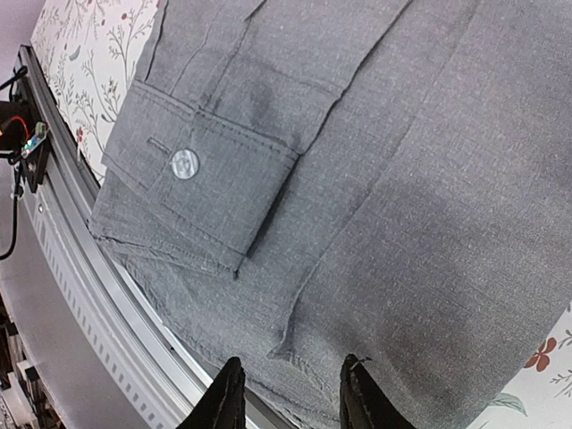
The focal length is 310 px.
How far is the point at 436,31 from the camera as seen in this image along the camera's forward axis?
89 mm

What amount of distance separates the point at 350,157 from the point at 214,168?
5.3cm

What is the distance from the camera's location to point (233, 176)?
11.6cm

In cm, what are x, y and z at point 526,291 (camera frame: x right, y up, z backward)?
(8.3, -2.7, -8.1)

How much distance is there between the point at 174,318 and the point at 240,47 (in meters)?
0.142

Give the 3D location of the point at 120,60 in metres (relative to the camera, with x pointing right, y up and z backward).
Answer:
(-0.122, 0.111, -0.181)

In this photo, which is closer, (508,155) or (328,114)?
(508,155)

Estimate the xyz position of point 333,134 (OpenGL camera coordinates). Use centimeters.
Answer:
(1.7, 3.0, -11.2)

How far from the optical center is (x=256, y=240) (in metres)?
0.128

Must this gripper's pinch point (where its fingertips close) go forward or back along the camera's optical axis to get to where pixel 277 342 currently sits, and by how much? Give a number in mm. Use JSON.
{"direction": "forward", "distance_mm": 35}

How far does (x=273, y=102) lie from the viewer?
0.117 m

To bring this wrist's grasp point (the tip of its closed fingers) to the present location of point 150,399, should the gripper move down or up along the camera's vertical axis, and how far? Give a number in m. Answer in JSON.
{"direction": "down", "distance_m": 0.099}

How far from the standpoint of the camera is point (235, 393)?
76 mm

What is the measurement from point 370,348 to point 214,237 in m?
0.077

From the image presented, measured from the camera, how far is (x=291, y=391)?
0.128 meters

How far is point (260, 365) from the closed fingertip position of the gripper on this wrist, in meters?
0.047

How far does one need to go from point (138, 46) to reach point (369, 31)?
0.518 ft

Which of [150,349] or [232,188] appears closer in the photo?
[232,188]

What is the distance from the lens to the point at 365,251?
109 mm

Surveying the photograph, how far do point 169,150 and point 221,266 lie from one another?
60mm

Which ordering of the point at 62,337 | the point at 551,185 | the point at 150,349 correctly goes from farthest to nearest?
the point at 62,337
the point at 150,349
the point at 551,185

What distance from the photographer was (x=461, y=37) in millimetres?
85

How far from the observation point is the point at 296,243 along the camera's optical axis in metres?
0.122

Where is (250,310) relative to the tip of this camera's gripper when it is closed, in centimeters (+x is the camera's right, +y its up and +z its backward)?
(-1.8, 0.9, -3.8)

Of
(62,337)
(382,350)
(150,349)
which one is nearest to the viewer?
(382,350)

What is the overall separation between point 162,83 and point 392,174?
0.400 ft

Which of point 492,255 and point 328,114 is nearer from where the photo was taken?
point 492,255
